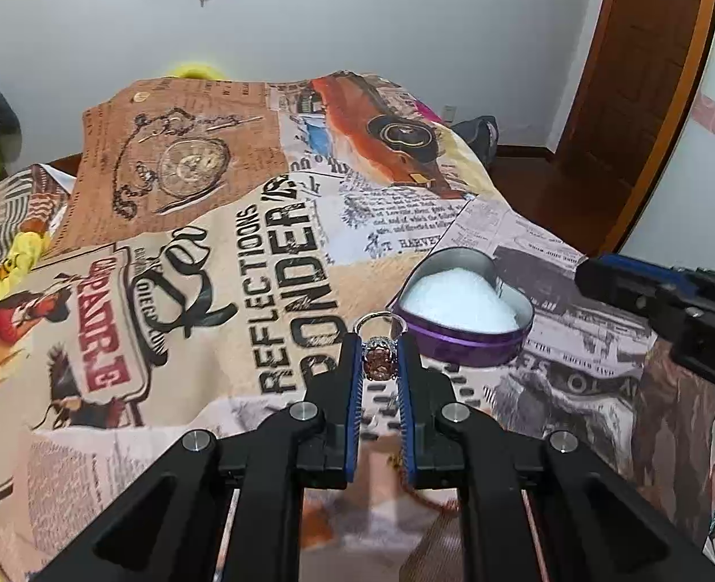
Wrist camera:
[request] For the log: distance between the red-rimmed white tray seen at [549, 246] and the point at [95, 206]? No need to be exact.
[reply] not in frame
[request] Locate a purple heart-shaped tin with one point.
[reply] [467, 338]
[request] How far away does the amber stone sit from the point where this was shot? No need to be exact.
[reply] 12 cm
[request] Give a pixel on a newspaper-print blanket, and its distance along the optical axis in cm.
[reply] [208, 287], 27 cm
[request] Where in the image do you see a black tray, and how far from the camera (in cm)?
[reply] no black tray visible
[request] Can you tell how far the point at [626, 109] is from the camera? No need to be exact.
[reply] 128 cm
